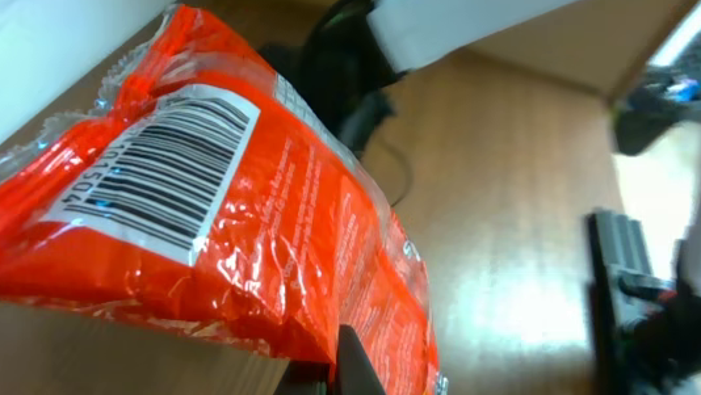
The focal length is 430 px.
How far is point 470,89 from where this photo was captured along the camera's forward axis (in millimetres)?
745

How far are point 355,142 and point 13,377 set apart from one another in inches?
13.96

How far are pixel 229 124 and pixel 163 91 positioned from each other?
0.02 metres

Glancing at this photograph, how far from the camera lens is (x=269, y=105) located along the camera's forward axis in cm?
10.1

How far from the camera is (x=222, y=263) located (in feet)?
0.24

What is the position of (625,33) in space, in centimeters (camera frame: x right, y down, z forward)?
(48.3, -28.8, 76.4)

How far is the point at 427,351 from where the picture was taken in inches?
5.89

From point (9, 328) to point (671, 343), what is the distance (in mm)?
606

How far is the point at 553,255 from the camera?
0.54m

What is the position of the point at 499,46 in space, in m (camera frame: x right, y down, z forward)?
(0.284, -0.289, 0.826)

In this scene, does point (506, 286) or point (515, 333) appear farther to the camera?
point (506, 286)

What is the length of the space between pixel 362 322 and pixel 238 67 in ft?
0.26

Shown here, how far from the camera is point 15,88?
1.630ft

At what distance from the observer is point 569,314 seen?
19.14 inches

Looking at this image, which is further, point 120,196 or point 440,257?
point 440,257

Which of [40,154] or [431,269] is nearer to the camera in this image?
[40,154]

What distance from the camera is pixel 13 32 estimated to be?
18.59 inches

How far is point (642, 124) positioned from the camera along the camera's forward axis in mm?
1946

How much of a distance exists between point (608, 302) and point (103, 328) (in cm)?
52.9

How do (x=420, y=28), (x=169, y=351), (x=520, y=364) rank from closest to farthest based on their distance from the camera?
(x=420, y=28) < (x=169, y=351) < (x=520, y=364)

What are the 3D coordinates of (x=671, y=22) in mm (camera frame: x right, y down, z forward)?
(537, -292, 731)

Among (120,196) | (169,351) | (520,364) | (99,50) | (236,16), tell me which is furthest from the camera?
(236,16)

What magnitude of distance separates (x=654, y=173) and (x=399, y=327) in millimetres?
2161
